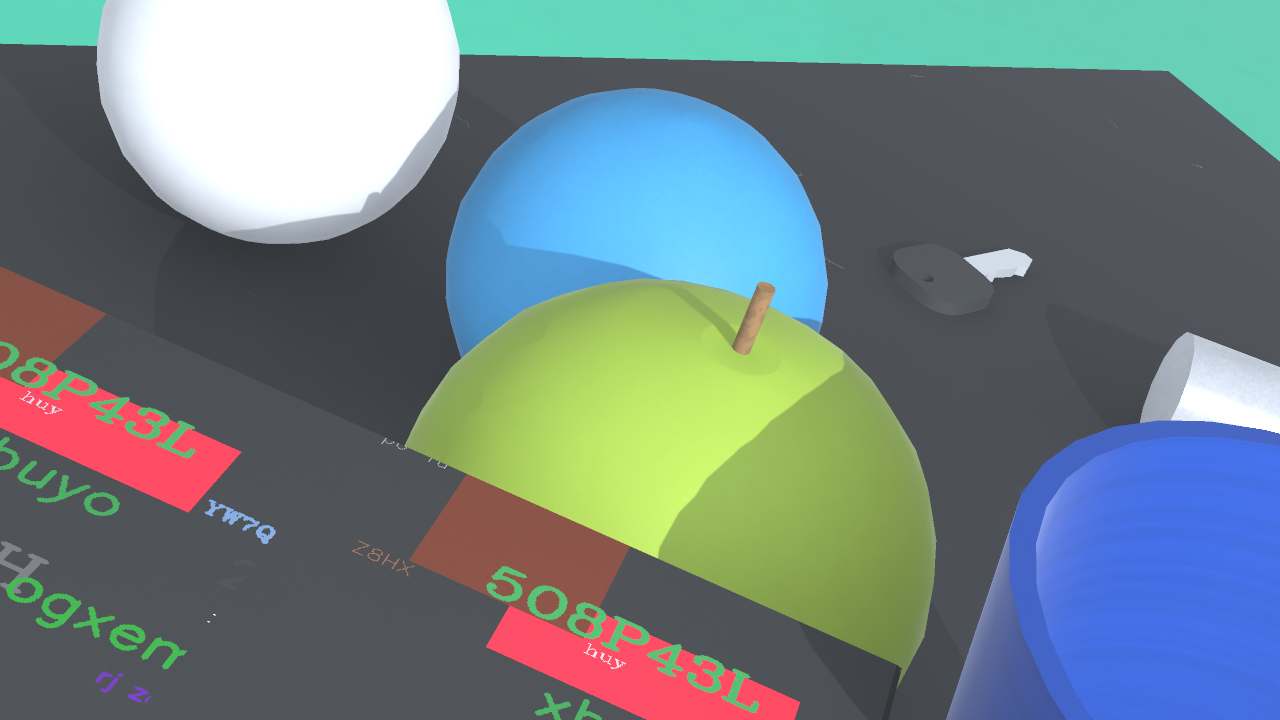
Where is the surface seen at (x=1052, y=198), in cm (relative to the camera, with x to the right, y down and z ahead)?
(10.7, -4.2, 49.2)

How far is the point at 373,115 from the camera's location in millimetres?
333

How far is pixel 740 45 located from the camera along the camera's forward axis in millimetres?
2791

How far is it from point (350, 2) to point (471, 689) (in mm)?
173

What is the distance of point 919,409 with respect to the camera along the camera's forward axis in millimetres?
391

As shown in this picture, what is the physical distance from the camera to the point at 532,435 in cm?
24.1

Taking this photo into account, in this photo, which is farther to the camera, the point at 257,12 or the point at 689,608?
the point at 257,12

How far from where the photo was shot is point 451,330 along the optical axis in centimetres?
36.3

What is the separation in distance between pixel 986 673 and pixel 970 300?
0.239 metres

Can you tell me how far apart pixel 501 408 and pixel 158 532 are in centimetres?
6.4

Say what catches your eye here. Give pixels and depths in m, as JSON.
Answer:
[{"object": "key", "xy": [953, 276], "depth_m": 0.434}]

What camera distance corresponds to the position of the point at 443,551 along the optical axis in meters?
0.202

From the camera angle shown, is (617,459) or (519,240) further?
(519,240)

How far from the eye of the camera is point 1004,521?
368 mm

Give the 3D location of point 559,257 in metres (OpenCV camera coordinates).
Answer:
(-0.013, -0.016, 0.302)

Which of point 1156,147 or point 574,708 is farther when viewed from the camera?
point 1156,147

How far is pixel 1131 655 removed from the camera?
0.244 metres

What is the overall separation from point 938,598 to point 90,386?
7.15 inches
